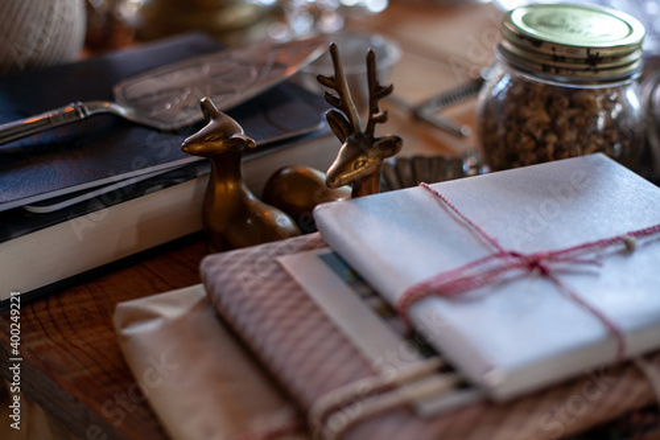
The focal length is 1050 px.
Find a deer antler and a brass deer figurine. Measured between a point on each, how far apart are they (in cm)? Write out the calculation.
Deer antler: pixel (339, 101), depth ~ 58.4 cm
Brass deer figurine: pixel (230, 188), depth ~ 59.0 cm
Offset in the image plane ~ 7.8 cm
Depth offset = 59.0 - 58.4 = 0.6 cm
Straight-line distance = sqrt(offset in the image plane**2 + depth offset**2) = sqrt(7.8**2 + 0.6**2) = 7.8 cm
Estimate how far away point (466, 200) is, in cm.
55.5
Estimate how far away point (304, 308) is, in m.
0.505
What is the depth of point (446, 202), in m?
0.552
